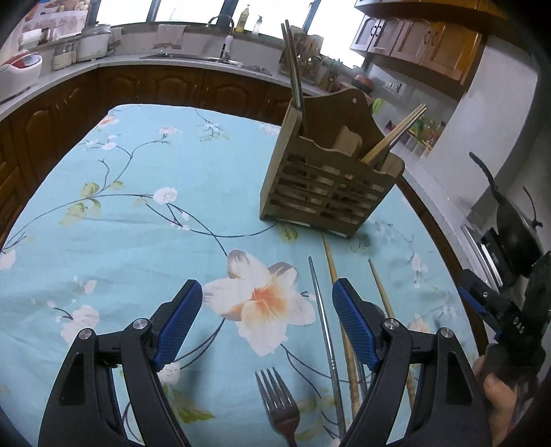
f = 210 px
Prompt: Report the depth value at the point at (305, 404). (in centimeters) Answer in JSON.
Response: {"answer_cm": 13}

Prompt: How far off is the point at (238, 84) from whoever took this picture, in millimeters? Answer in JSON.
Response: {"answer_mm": 966}

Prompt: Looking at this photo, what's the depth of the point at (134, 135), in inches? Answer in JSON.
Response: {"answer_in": 12}

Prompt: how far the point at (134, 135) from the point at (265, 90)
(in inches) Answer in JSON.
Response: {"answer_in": 37}

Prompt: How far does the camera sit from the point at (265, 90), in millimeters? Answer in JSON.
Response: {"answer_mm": 1008}

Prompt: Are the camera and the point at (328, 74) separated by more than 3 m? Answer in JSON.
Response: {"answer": false}

